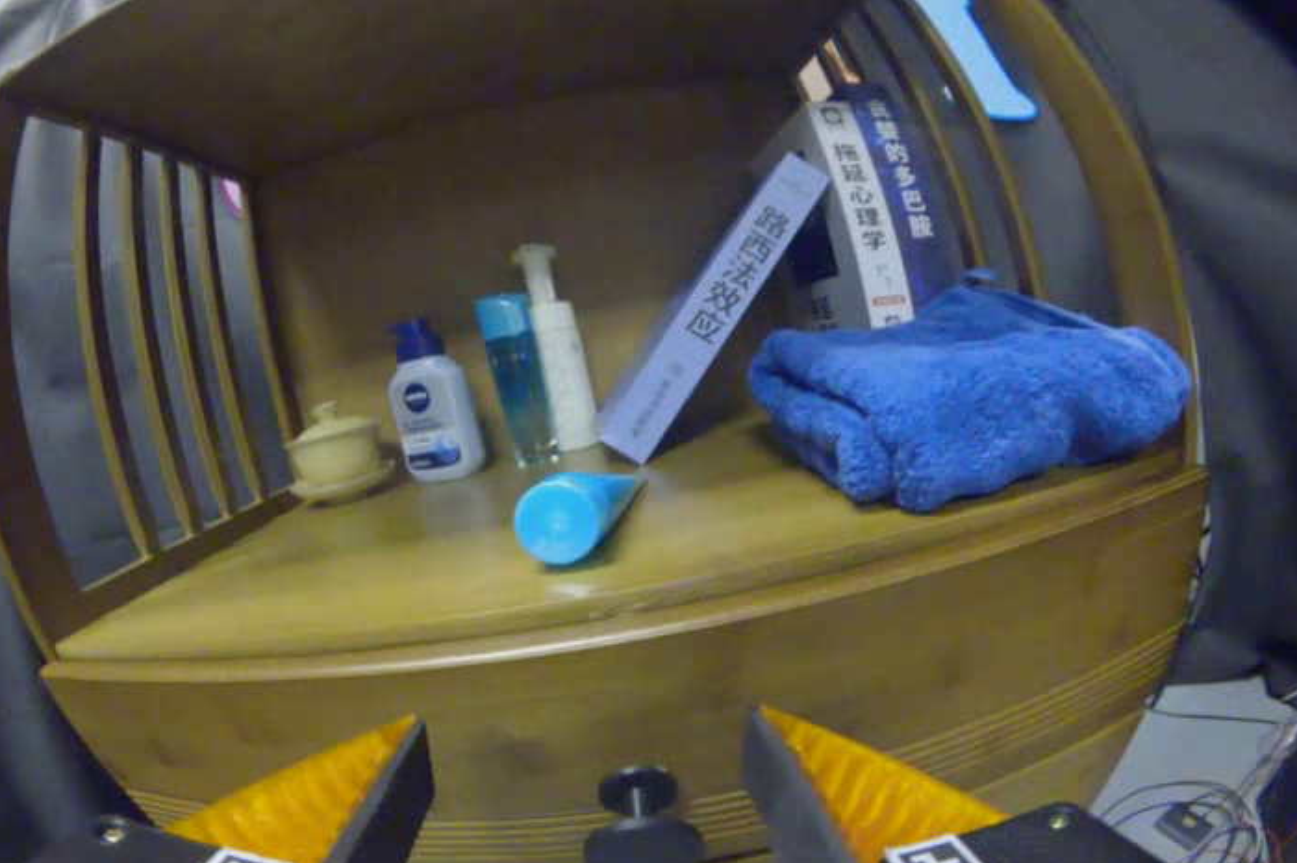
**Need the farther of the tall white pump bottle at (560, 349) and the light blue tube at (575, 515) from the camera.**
The tall white pump bottle, by depth.

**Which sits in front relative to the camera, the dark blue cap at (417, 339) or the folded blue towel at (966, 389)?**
The folded blue towel is in front.

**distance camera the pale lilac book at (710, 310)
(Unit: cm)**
It's 34.4 cm away.

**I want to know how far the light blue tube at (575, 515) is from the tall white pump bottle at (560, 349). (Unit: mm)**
Just about 276 mm.

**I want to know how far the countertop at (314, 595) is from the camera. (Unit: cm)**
The depth is 23.4 cm.

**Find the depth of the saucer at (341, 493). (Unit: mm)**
440 mm or so.

